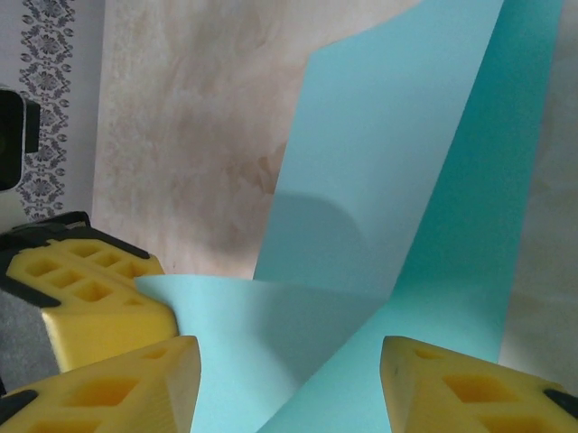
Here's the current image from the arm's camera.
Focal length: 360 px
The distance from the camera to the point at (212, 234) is 0.239 meters.
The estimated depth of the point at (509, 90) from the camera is 0.098 meters.
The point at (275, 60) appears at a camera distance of 0.187 meters.
